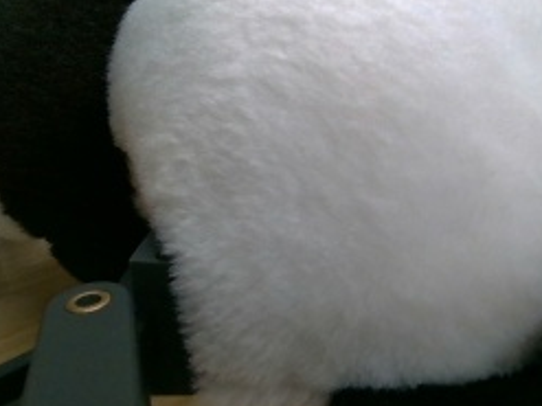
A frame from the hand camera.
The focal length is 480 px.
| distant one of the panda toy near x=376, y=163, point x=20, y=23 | Point x=20, y=23. |
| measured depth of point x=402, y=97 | 58 mm. |
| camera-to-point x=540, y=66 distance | 61 mm. |
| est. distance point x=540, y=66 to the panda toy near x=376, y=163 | 27 mm. |
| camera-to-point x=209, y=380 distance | 76 mm. |
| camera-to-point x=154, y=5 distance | 72 mm. |
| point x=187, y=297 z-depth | 72 mm. |
